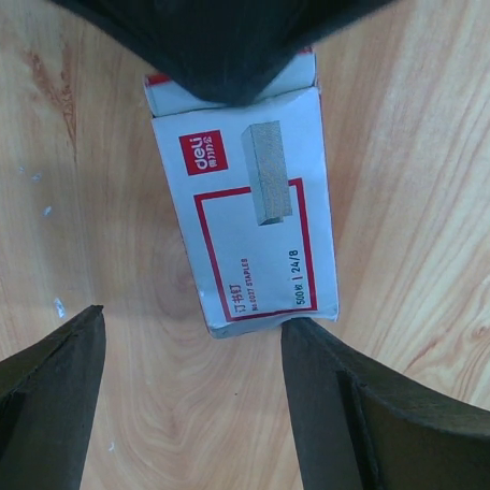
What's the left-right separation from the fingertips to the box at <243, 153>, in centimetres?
1.2 cm to the right
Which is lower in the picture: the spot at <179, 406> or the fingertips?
the spot at <179, 406>
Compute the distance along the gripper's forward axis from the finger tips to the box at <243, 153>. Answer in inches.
0.3 in
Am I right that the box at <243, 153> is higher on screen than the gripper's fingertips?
yes
